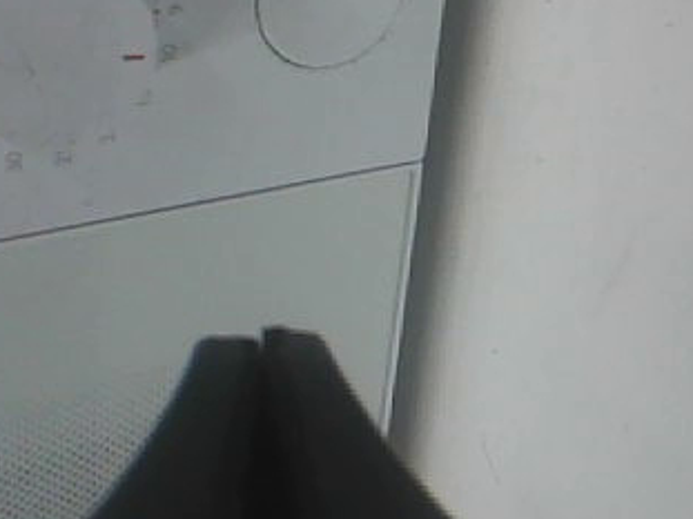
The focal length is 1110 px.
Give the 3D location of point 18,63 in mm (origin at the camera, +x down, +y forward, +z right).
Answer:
(-33, 184, -56)

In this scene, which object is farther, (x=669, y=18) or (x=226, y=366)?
(x=669, y=18)

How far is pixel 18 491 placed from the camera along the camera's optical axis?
257 millimetres

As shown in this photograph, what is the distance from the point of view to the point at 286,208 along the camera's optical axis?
0.250 metres

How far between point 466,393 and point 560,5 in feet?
0.357

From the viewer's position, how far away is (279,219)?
0.823 ft

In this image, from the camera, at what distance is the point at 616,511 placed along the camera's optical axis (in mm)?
252

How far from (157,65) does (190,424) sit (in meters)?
0.131

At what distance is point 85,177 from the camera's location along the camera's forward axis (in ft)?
0.725

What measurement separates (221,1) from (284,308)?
8.2cm

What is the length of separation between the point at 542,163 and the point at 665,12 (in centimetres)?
5.1

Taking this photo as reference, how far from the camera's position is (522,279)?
267mm

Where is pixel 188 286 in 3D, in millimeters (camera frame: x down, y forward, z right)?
(6, 249, -35)

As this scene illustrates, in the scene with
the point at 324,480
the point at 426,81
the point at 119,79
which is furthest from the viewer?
the point at 426,81

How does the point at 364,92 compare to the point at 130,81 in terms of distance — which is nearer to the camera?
the point at 130,81

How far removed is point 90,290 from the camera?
0.777 ft

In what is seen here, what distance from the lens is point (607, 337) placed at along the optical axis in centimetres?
24.3

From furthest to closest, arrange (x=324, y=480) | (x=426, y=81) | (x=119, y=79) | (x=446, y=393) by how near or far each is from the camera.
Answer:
(x=446, y=393) → (x=426, y=81) → (x=119, y=79) → (x=324, y=480)

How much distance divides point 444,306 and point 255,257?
2.63 inches

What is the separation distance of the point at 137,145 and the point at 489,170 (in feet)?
0.295

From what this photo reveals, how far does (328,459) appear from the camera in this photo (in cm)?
9.2

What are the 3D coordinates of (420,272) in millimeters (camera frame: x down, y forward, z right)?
(3, 307, 20)

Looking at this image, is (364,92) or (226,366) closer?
(226,366)
